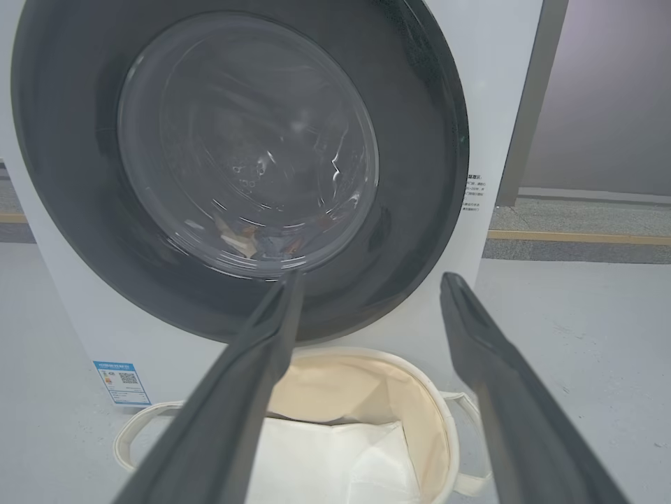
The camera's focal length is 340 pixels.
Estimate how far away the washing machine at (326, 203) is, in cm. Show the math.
Actual span ≈ 58.7 cm
Opposite edges: (21, 203), (493, 203)
Span in pixels = 493 - 21 = 472 px
Depth = focal length * actual span / span in pixels = 340 * 58.7 / 472 = 42.3 cm
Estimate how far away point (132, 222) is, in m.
0.41
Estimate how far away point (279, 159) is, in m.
0.45
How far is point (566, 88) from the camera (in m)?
1.30
